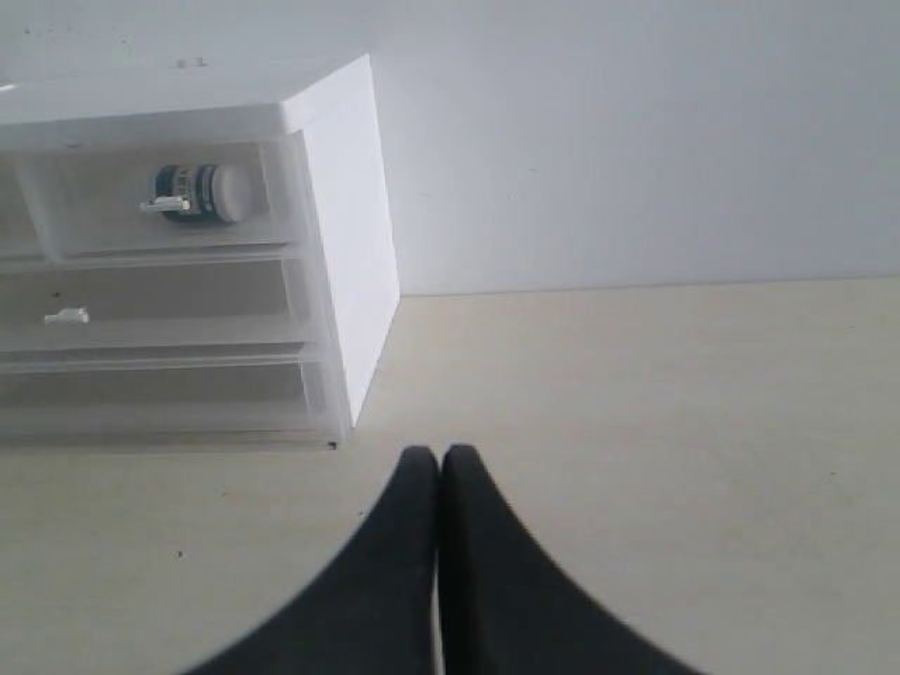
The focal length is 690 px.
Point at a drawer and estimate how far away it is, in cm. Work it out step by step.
Location: (220, 303)
Edge pixels: (153, 268), (157, 347)
Span in the image = sqrt((157 - 153)^2 + (347 - 268)^2) = 79 px
Real span: about 5.7 cm
Distance = focal length * real span / span in the image = 690 * 5.7 / 79 = 49.8 cm
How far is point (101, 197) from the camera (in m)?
0.447
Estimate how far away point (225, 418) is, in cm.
51.3
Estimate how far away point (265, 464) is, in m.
0.487
